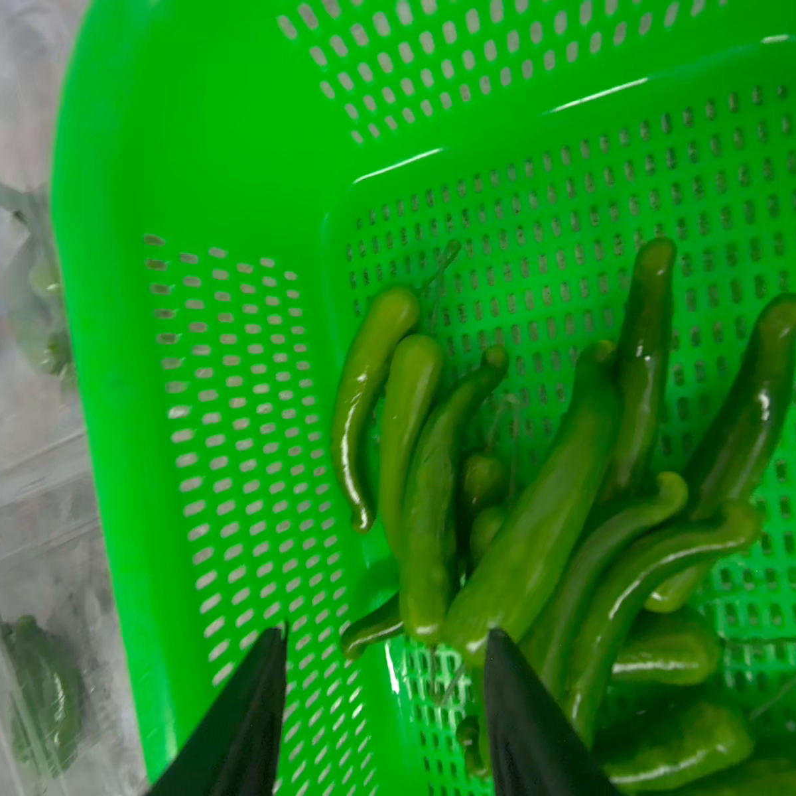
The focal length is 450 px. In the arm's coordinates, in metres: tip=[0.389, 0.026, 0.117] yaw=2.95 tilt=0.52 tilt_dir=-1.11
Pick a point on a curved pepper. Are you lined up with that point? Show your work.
Curved pepper: pixel (546, 645)
Going straight down, the gripper lands at: (457, 551)
Gap right in the picture: about 0.028 m
Gap up in the picture: about -0.019 m
Picture right, in the arm's axes = (cos(yaw), sin(yaw)) = (cos(2.95), sin(2.95)) = (-0.982, 0.190)
Picture up, in the arm's axes = (-sin(yaw), cos(yaw)) = (-0.190, -0.982)
Move = gap right * picture right + gap up * picture up = 0.028 * (-0.982, 0.190) + (-0.019) * (-0.190, -0.982) = (-0.024, 0.024) m
Goal = tip + move = (0.389, 0.026) + (-0.024, 0.024) = (0.365, 0.050) m
Length of the move = sqrt((-0.024)^2 + 0.024^2) = 0.034 m
Lined up (within 0.02 m)? 0.034 >= 0.02, so no
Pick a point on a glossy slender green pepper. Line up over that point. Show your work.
Glossy slender green pepper: pixel (426, 570)
Going straight down, the gripper lands at: (457, 551)
Gap right in the picture: about -0.009 m
Gap up in the picture: about -0.005 m
Picture right, in the arm's axes = (cos(yaw), sin(yaw)) = (cos(2.95), sin(2.95)) = (-0.982, 0.190)
Picture up, in the arm's axes = (-sin(yaw), cos(yaw)) = (-0.190, -0.982)
Move = gap right * picture right + gap up * picture up = -0.009 * (-0.982, 0.190) + (-0.005) * (-0.190, -0.982) = (0.010, 0.003) m
Goal = tip + move = (0.389, 0.026) + (0.010, 0.003) = (0.399, 0.029) m
Length of the move = sqrt(0.010^2 + 0.003^2) = 0.010 m
Lined up before moving (within 0.02 m)? 0.010 < 0.02, so yes
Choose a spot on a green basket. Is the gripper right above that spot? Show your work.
Green basket: pixel (284, 144)
Going straight down, the gripper lands at: (457, 551)
Gap right in the picture: about -0.066 m
Gap up in the picture: about 0.133 m
Picture right, in the arm's axes = (cos(yaw), sin(yaw)) = (cos(2.95), sin(2.95)) = (-0.982, 0.190)
Picture up, in the arm's axes = (-sin(yaw), cos(yaw)) = (-0.190, -0.982)
Move = gap right * picture right + gap up * picture up = -0.066 * (-0.982, 0.190) + 0.133 * (-0.190, -0.982) = (0.040, -0.143) m
Goal = tip + move = (0.389, 0.026) + (0.040, -0.143) = (0.429, -0.117) m
Length of the move = sqrt(0.040^2 + (-0.143)^2) = 0.148 m
Lined up (within 0.02 m)? 0.148 >= 0.02, so no
